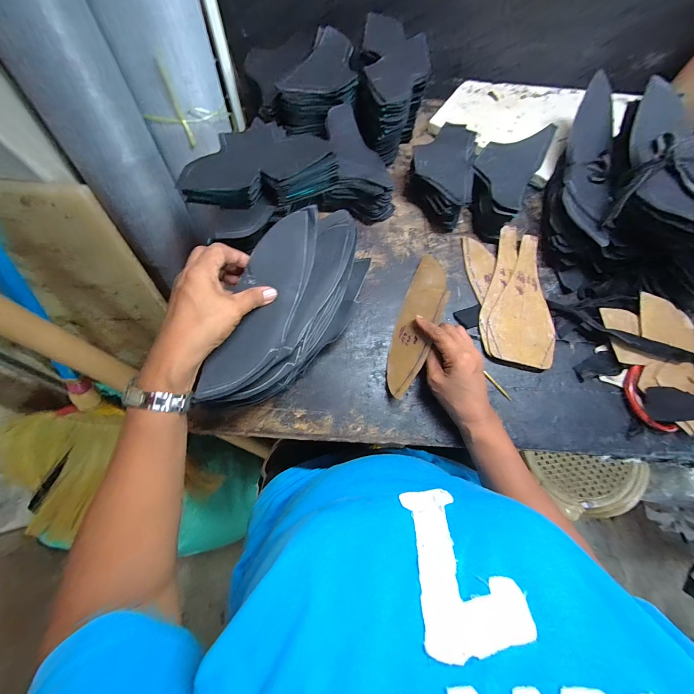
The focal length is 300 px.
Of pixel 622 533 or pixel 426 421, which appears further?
pixel 622 533

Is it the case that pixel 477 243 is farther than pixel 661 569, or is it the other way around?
pixel 661 569

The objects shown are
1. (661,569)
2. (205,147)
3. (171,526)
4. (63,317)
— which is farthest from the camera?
(661,569)

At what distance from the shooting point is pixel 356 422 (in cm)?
38.3

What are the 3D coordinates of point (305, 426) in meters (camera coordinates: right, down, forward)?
(-0.053, 0.101, 0.380)

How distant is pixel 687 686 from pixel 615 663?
0.103ft

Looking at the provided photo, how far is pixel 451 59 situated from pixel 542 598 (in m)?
0.756

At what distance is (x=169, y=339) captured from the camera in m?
0.253

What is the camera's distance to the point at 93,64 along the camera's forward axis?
1.087ft

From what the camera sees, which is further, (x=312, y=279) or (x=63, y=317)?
(x=63, y=317)

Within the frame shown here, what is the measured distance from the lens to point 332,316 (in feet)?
1.247

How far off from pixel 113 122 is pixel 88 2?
0.105m

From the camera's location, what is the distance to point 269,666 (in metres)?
0.162

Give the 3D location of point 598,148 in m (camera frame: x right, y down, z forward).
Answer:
(0.361, -0.285, 0.428)

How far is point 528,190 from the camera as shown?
19.99 inches

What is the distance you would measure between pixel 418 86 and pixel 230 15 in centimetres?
36.8

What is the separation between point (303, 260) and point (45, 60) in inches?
12.90

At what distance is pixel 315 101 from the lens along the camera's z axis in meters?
0.431

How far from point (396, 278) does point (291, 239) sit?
0.176 meters

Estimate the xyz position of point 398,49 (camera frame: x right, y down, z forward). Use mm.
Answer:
(79, -451, 452)

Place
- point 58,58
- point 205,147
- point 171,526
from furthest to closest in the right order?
point 205,147 → point 58,58 → point 171,526

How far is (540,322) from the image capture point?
0.427 metres

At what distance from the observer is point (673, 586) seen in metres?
0.984
